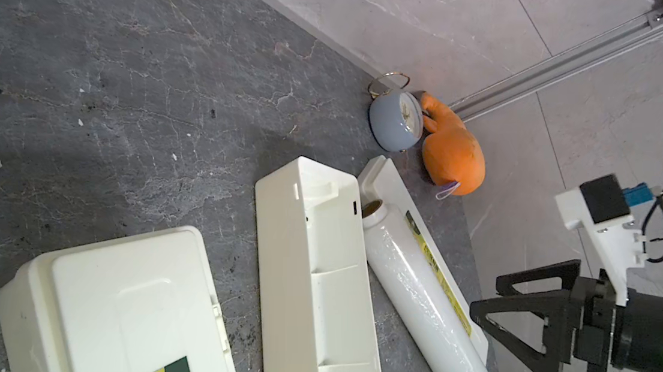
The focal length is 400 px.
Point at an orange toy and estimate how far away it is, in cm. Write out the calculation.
Pixel: (451, 150)
Endpoints: (422, 152), (470, 133)
Size in pixels = sqrt((470 - 422)^2 + (152 - 133)^2) = 52 px
Physical size: about 8.7 cm
Distance from the camera = focal length * physical size / size in pixels = 400 * 8.7 / 52 = 66.9 cm
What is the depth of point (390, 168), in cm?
54.7
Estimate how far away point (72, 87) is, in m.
0.289
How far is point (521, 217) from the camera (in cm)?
80.1
